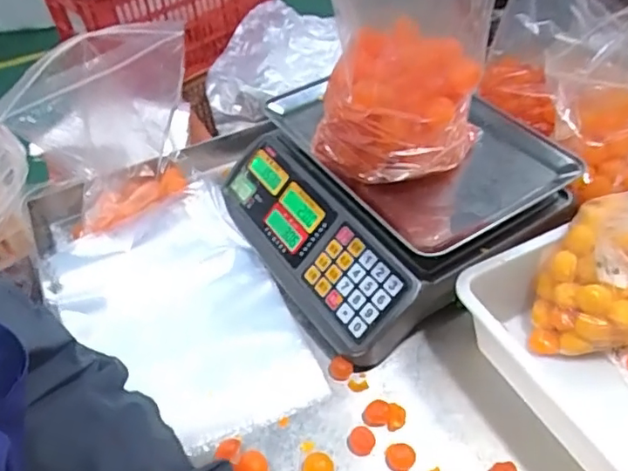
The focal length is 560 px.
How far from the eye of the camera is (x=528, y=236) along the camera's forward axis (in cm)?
60.4

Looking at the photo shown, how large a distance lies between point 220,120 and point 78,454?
3.234 feet

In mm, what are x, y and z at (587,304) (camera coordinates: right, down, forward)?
(272, 69, 553)

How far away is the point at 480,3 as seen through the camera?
481 millimetres

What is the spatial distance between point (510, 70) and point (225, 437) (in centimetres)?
59.6

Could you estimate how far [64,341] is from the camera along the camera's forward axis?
0.388 m

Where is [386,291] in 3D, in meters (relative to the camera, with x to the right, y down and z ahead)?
(0.076, 0.059, 0.581)

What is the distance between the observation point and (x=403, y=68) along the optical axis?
50.3cm

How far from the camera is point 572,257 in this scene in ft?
1.861

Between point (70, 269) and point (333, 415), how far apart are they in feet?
1.276

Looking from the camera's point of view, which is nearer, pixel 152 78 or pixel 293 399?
pixel 293 399

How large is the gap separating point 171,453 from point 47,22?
2574 millimetres

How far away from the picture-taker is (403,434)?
0.555 meters

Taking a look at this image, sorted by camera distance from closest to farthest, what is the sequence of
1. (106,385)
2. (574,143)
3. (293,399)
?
(106,385), (293,399), (574,143)

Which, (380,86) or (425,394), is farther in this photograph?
(425,394)

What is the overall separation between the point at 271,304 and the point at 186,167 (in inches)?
9.69

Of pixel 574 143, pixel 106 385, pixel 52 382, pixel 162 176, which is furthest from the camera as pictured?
pixel 162 176

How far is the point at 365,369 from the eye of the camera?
0.602 metres

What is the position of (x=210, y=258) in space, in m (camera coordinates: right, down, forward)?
(-0.135, 0.030, 0.726)

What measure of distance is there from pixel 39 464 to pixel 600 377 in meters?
0.528

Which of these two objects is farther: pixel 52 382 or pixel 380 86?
pixel 380 86

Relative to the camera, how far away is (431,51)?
0.546 metres

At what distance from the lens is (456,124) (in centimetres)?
54.2
